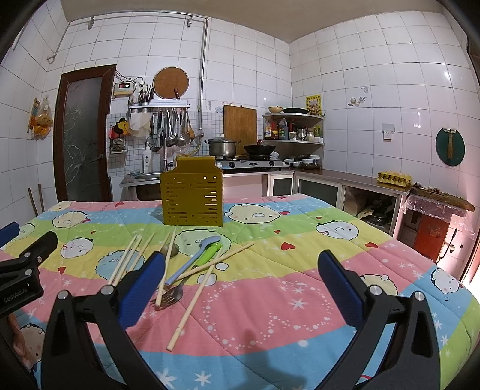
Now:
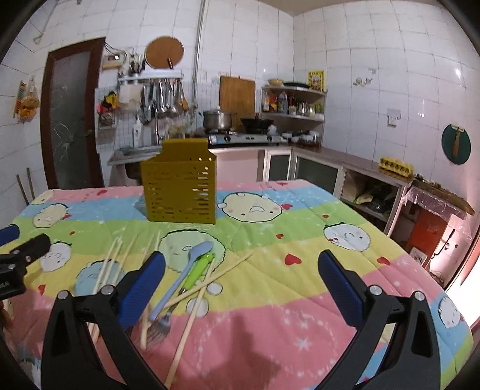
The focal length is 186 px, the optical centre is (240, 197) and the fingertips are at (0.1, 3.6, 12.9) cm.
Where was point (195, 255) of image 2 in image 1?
[205, 243]
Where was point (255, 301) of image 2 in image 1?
[256, 274]
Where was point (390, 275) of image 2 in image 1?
[379, 255]
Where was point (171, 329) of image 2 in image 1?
[183, 295]
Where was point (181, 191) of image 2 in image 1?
[194, 198]
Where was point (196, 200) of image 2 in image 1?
[207, 205]
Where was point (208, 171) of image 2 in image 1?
[217, 180]
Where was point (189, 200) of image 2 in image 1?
[201, 205]
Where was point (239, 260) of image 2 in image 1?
[242, 248]
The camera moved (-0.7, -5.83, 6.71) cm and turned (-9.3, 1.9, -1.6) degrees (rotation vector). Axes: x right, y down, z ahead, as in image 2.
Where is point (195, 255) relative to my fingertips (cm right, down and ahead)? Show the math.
Same point in image 1: (205, 243)
Lens distortion: small
With the camera's turn undone = (205, 243) rotated by (9.3, -1.9, 1.6) degrees = (199, 211)
Parallax in y = 211 - 255 = -44 px
Pixels from centre = 211 - 197 = 14 px
Depth = (focal length * move down - pixels from centre * move ahead) / parallax = (186 * (-5.83) - 14 * 6.71) / (-44) = (-1084.38 - 93.94) / (-44) = -1178.32 / (-44) = 26.8 cm
Right of the camera ≈ -7.0 cm
Down from the camera ≈ 9.0 cm
Offset = (right, down, depth) - fingertips = (-7.0, 9.0, 26.8) - (0.1, 3.6, 12.9) = (-7.1, 5.4, 13.9) cm
Is that point where the fingertips would close? no
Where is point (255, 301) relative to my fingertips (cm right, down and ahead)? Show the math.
Same point in image 1: (256, 274)
Lens distortion: too large to triangulate
Depth ≈ 20.4 cm
Right of the camera ≈ 1.8 cm
Down from the camera ≈ 13.1 cm
Offset = (right, down, depth) - fingertips = (1.8, 13.1, 20.4) - (0.1, 3.6, 12.9) = (1.7, 9.5, 7.5) cm
Is that point where the fingertips would close? no
